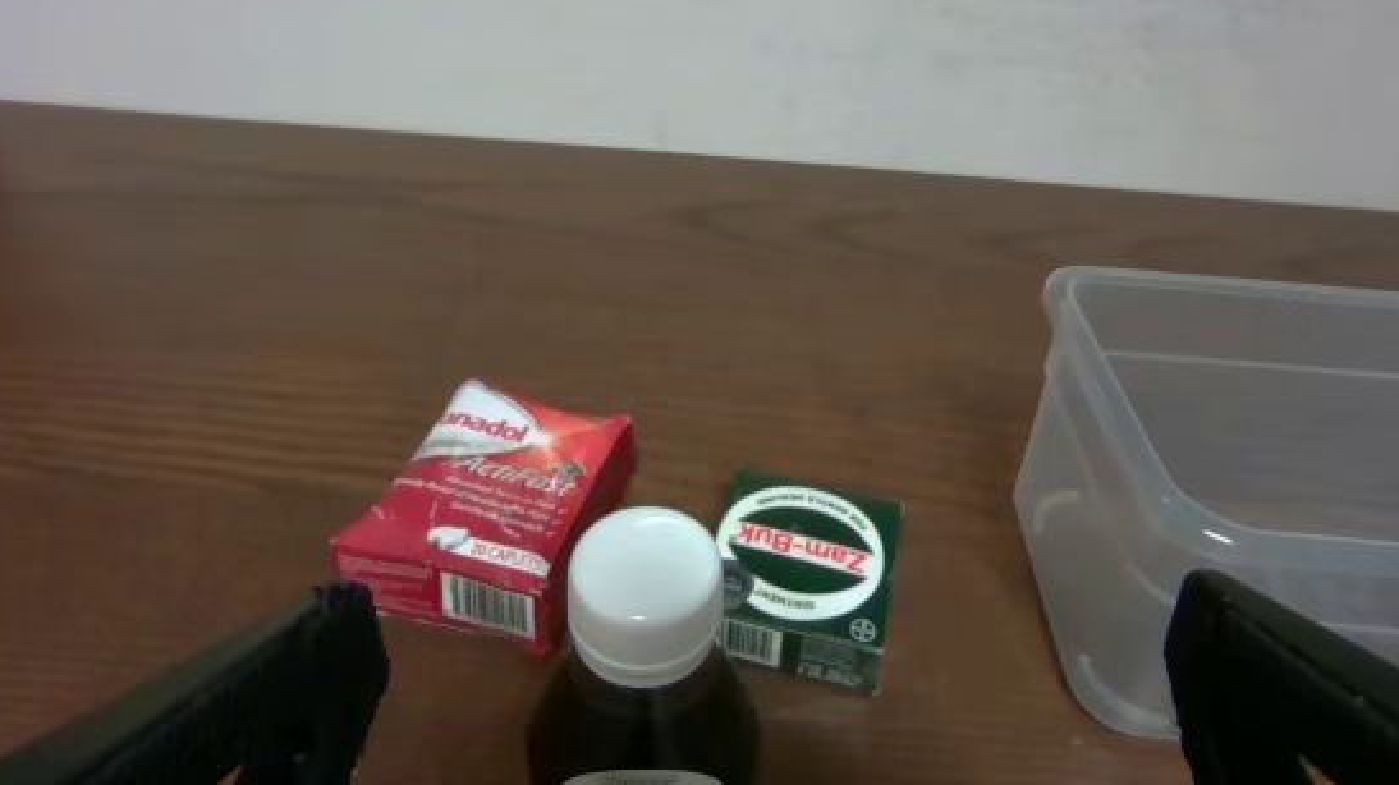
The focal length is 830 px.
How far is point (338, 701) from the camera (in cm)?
8.6
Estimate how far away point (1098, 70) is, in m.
0.569
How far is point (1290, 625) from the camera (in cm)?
7.8
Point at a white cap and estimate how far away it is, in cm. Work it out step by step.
Pixel: (643, 571)
Edge pixels: (645, 507), (645, 686)
Span in the image = 686 - 507 = 179 px
Real span ≈ 3.4 cm
Distance from the camera = focal length * real span / span in the image = 830 * 3.4 / 179 = 15.8 cm
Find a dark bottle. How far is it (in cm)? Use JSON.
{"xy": [643, 717], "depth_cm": 16.4}
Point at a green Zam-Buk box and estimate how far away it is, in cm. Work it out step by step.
Pixel: (809, 538)
Edge pixels: (784, 671), (825, 489)
Span in the image = sqrt((825 - 784)^2 + (671 - 489)^2) = 187 px
Real span ≈ 6.3 cm
Distance from the camera = focal length * real span / span in the image = 830 * 6.3 / 187 = 28.0 cm
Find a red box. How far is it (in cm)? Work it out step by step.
Pixel: (456, 551)
Edge pixels: (431, 619), (530, 403)
Span in the image = sqrt((530 - 431)^2 + (619 - 403)^2) = 238 px
Real span ≈ 8.0 cm
Distance from the camera = focal length * real span / span in the image = 830 * 8.0 / 238 = 27.9 cm
